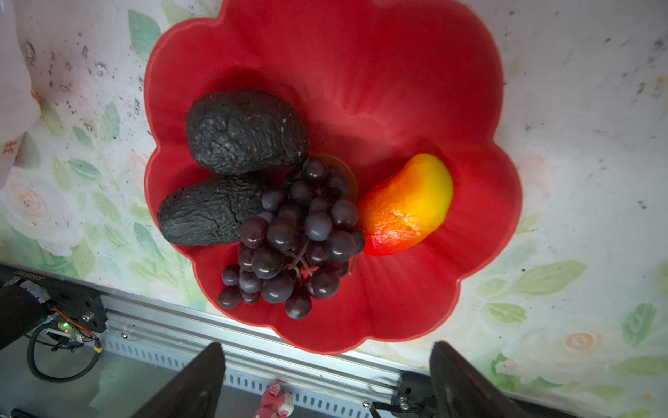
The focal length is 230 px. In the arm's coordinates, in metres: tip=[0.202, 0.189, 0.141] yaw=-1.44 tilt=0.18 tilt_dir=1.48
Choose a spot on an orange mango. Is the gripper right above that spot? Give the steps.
Orange mango: pixel (402, 209)
Spot straight below the gripper: (355, 216)
Error right in the image ≈ 0.033 m
Error up in the image ≈ 0.027 m
Image right, in the arm's axes = (cos(yaw), sin(yaw)) = (cos(-1.44), sin(-1.44)) = (0.130, -0.991)
Image up, in the arm's axes = (-sin(yaw), cos(yaw)) = (0.991, 0.130)
Move = error right × image right + error up × image up = 0.033 × (0.130, -0.991) + 0.027 × (0.991, 0.130) = (0.031, -0.029) m
New position = tip + move = (0.202, 0.189) + (0.031, -0.029) = (0.233, 0.160) m
Distance to move = √(0.031² + (-0.029)²) = 0.042 m
Lined up (within 0.02 m)? 0.042 ≥ 0.02, so no
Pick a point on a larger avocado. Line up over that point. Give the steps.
Larger avocado: pixel (244, 128)
Spot straight below the gripper: (355, 216)
Error right in the image ≈ -0.064 m
Error up in the image ≈ 0.073 m
Image right, in the arm's axes = (cos(yaw), sin(yaw)) = (cos(-1.44), sin(-1.44)) = (0.130, -0.991)
Image up, in the arm's axes = (-sin(yaw), cos(yaw)) = (0.991, 0.130)
Move = error right × image right + error up × image up = -0.064 × (0.130, -0.991) + 0.073 × (0.991, 0.130) = (0.064, 0.073) m
New position = tip + move = (0.202, 0.189) + (0.064, 0.073) = (0.266, 0.262) m
Distance to move = √(0.064² + 0.073²) = 0.097 m
Already lined up (within 0.02 m)? 0.097 ≥ 0.02, so no
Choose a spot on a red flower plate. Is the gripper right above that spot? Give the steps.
Red flower plate: pixel (388, 73)
Spot straight below the gripper: (355, 216)
Error right in the image ≈ 0.017 m
Error up in the image ≈ 0.102 m
Image right, in the arm's axes = (cos(yaw), sin(yaw)) = (cos(-1.44), sin(-1.44)) = (0.130, -0.991)
Image up, in the arm's axes = (-sin(yaw), cos(yaw)) = (0.991, 0.130)
Move = error right × image right + error up × image up = 0.017 × (0.130, -0.991) + 0.102 × (0.991, 0.130) = (0.103, -0.004) m
New position = tip + move = (0.202, 0.189) + (0.103, -0.004) = (0.305, 0.185) m
Distance to move = √(0.103² + (-0.004)²) = 0.103 m
Lined up (within 0.02 m)? 0.103 ≥ 0.02, so no
